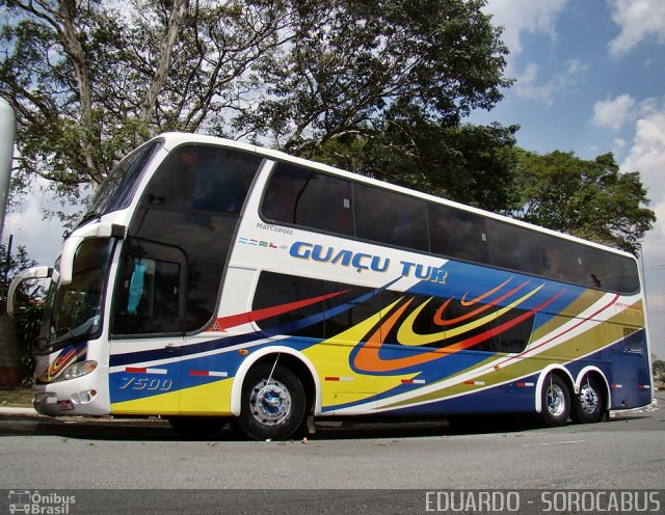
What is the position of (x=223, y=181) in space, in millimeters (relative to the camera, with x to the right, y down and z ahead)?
(-1410, -992, 7535)

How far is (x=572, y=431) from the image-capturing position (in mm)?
10305

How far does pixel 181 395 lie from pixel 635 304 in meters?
11.5

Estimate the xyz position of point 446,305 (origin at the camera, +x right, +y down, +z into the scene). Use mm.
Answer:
(1914, 813, 9758)

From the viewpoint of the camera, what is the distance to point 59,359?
6727 mm

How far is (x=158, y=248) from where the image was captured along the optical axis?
6.87 meters

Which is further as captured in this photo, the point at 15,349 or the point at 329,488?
the point at 15,349

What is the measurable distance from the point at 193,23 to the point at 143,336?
14233 millimetres

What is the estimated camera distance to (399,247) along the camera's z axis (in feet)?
30.6

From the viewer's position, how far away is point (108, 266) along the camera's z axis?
6.58 metres

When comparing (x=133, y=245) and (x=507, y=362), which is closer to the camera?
(x=133, y=245)

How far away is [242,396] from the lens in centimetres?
718

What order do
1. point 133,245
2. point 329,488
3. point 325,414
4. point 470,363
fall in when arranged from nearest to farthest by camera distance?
1. point 329,488
2. point 133,245
3. point 325,414
4. point 470,363

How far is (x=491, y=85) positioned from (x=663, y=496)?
14.5 meters

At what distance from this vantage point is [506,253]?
11078 millimetres

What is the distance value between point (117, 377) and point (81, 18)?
14756mm

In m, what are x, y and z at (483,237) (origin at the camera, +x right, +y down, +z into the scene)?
(2.81, -0.38, 10.78)

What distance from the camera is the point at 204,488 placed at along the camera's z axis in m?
4.28

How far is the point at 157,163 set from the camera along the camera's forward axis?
7.06m

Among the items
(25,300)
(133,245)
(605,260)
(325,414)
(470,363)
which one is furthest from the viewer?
(25,300)

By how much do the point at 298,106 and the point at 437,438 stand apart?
41.1 ft

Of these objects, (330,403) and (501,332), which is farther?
(501,332)

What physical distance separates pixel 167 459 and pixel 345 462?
1712 millimetres
